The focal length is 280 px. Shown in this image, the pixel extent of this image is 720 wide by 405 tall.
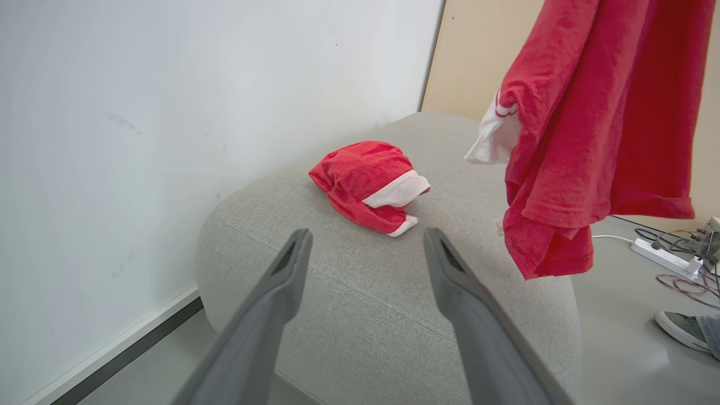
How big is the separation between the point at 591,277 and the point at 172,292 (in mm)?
1246

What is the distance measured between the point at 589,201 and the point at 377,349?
0.249 m

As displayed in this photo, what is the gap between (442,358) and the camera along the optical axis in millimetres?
284

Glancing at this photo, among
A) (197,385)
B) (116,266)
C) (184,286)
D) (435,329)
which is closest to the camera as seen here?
(197,385)

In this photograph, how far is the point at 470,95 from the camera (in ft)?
4.405

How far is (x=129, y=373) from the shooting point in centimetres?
49.5

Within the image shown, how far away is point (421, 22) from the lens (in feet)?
3.772

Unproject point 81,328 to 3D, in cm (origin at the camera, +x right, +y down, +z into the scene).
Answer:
(-44.7, 18.1, 41.6)

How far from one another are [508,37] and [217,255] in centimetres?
141.0

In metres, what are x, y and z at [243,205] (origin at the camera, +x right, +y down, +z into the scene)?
(-0.178, -0.016, 0.418)

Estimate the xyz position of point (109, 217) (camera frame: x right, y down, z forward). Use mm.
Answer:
(-381, 4, 404)

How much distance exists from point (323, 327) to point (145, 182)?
373 millimetres

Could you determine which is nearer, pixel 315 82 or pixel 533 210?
pixel 533 210

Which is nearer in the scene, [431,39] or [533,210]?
[533,210]

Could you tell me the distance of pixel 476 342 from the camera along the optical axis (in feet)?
0.215

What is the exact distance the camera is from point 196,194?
52.6 cm

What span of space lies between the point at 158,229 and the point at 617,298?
1.271 metres

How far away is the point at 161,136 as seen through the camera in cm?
43.2

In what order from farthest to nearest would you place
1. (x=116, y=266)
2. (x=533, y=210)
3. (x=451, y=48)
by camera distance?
(x=451, y=48)
(x=116, y=266)
(x=533, y=210)

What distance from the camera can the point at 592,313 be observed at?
0.792 meters

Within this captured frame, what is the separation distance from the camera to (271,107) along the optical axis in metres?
0.614

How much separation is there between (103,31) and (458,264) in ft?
1.609

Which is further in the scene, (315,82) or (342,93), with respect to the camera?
(342,93)
